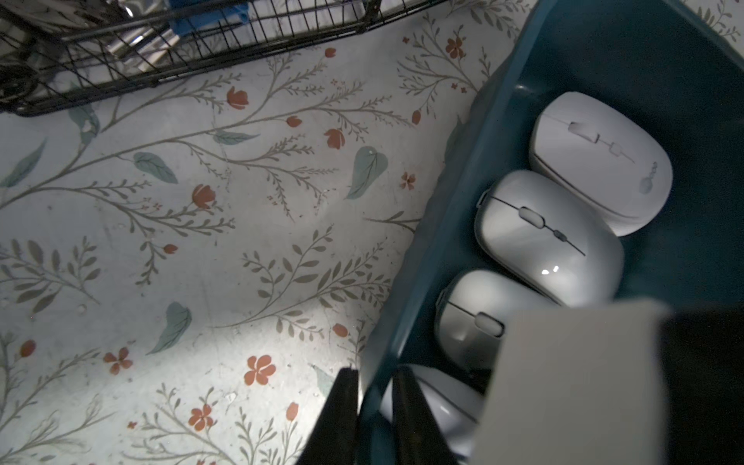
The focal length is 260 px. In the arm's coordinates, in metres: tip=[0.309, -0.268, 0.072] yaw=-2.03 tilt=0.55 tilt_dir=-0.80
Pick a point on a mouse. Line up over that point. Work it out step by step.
Mouse: at (541, 231)
Where the gripper would land: (371, 379)
Error right in the picture: about 0.092 m
Error up in the picture: about 0.052 m
Picture right, in the arm's axes = (cos(yaw), sin(yaw)) = (cos(-2.03), sin(-2.03)) = (-0.443, -0.896)
Picture up, in the arm's axes = (-sin(yaw), cos(yaw)) = (0.896, -0.443)
Move = error right * picture right + error up * picture up = 0.092 * (-0.443, -0.896) + 0.052 * (0.896, -0.443) = (0.006, -0.105) m
Goal = tip + move = (0.309, -0.268) + (0.006, -0.105) = (0.315, -0.373) m
Distance to move = sqrt(0.006^2 + (-0.105)^2) = 0.105 m
Lined up already (within 0.02 m)? 0.105 >= 0.02, so no
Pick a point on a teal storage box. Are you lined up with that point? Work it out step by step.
Teal storage box: at (636, 54)
Where the gripper would land: (371, 379)
Error right in the picture: about 0.142 m
Error up in the picture: about 0.138 m
Picture right, in the arm's axes = (cos(yaw), sin(yaw)) = (cos(-2.03), sin(-2.03)) = (-0.443, -0.896)
Picture up, in the arm's axes = (-sin(yaw), cos(yaw)) = (0.896, -0.443)
Move = error right * picture right + error up * picture up = 0.142 * (-0.443, -0.896) + 0.138 * (0.896, -0.443) = (0.061, -0.188) m
Goal = tip + move = (0.309, -0.268) + (0.061, -0.188) = (0.370, -0.456) m
Distance to move = sqrt(0.061^2 + (-0.188)^2) = 0.198 m
Lined up (within 0.02 m)? 0.198 >= 0.02, so no
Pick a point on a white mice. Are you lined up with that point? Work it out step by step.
White mice: at (593, 150)
Where the gripper would land: (371, 379)
Error right in the picture: about 0.131 m
Error up in the picture: about 0.095 m
Picture right, in the arm's axes = (cos(yaw), sin(yaw)) = (cos(-2.03), sin(-2.03)) = (-0.443, -0.896)
Picture up, in the arm's axes = (-sin(yaw), cos(yaw)) = (0.896, -0.443)
Move = error right * picture right + error up * picture up = 0.131 * (-0.443, -0.896) + 0.095 * (0.896, -0.443) = (0.027, -0.159) m
Goal = tip + move = (0.309, -0.268) + (0.027, -0.159) = (0.336, -0.427) m
Distance to move = sqrt(0.027^2 + (-0.159)^2) = 0.161 m
Lined up (within 0.02 m)? 0.161 >= 0.02, so no
